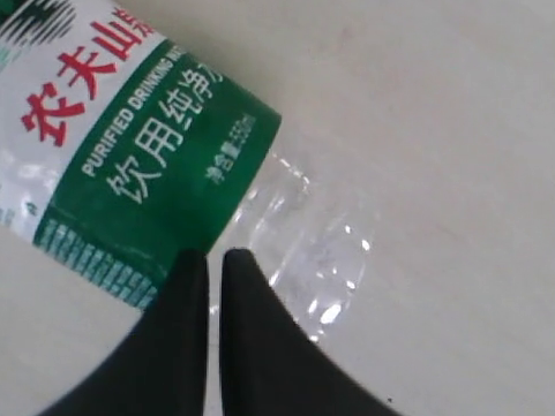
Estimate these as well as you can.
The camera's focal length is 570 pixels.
Query: Ignoring left-right and up-down, how far ahead of the fingers along the gripper's axis is the bottle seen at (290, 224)?
Result: 7.0 centimetres.
Query: For the next grasp on the bottle, shift left or shift right?
Result: Right.
